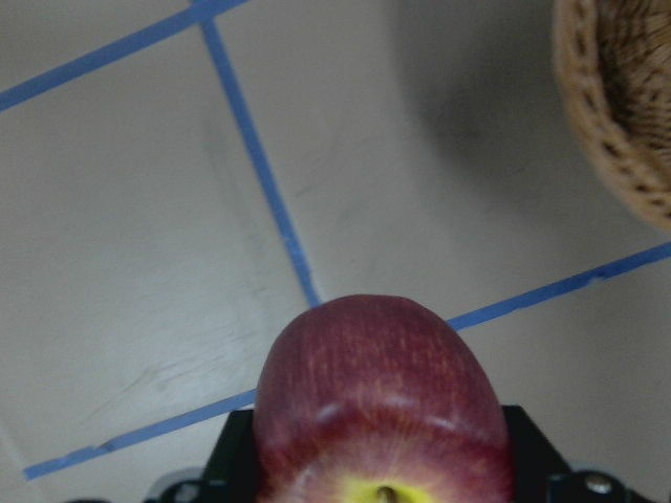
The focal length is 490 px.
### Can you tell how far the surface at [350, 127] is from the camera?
~0.299 meters.

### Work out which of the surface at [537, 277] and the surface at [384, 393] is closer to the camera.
The surface at [384, 393].

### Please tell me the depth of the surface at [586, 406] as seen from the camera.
~0.340 meters.

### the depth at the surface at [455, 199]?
~0.308 meters.

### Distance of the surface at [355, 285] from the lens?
~0.322 meters.

